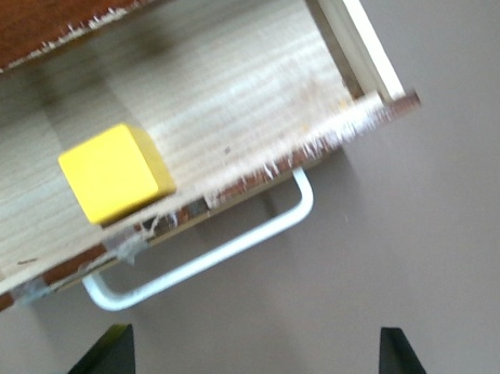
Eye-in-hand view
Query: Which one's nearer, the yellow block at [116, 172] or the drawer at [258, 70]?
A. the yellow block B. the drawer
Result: A
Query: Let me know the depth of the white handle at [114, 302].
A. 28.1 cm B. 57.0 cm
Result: A
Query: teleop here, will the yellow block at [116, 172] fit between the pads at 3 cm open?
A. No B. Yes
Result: A
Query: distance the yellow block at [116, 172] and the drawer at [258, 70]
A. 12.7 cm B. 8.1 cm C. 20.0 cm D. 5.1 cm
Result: A
